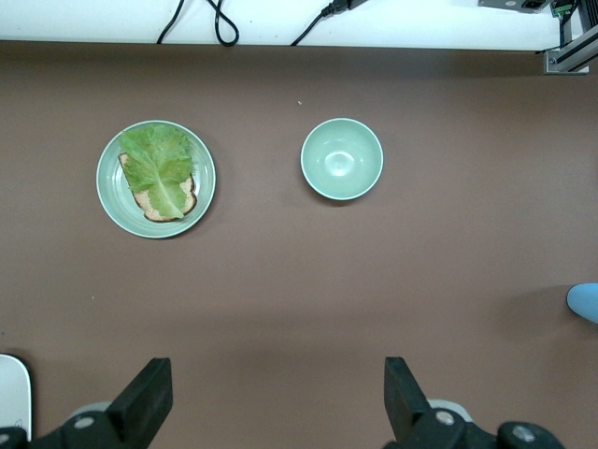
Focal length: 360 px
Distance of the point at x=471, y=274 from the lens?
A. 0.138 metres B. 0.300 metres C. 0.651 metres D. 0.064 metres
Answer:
C
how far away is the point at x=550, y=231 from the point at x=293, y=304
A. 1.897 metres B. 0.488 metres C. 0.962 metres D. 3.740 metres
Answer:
B
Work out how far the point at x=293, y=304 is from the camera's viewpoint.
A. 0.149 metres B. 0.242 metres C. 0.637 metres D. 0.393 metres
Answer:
C
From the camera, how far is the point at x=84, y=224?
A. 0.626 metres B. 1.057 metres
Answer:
A
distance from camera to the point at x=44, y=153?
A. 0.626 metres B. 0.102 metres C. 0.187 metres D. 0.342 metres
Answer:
A
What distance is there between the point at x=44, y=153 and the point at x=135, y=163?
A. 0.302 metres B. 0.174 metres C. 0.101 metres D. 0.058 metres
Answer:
B
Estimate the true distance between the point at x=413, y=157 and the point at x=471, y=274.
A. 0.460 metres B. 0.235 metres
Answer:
B
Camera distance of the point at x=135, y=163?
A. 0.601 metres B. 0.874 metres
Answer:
A
